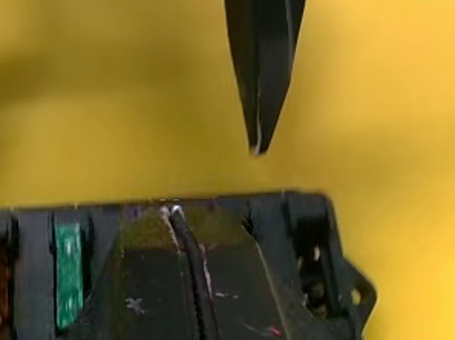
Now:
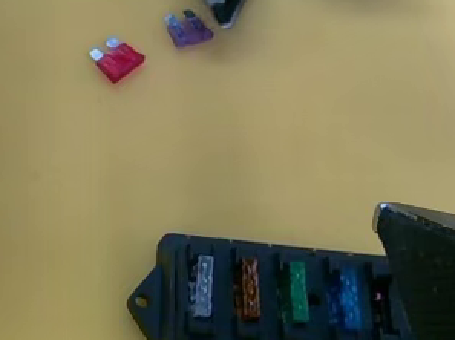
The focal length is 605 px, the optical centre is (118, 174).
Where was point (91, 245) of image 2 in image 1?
out of view
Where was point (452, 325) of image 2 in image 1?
on the gripper
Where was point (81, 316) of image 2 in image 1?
out of view
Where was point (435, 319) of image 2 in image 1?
on the gripper
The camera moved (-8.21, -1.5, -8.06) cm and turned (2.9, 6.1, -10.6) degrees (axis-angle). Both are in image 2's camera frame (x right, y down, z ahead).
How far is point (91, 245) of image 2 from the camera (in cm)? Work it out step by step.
In image 1: out of view, so can't triangulate
Estimated depth ≈ 22.5 cm
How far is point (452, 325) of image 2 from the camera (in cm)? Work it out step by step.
In image 1: it moves with the camera, so can't triangulate
Estimated depth ≈ 8.2 cm
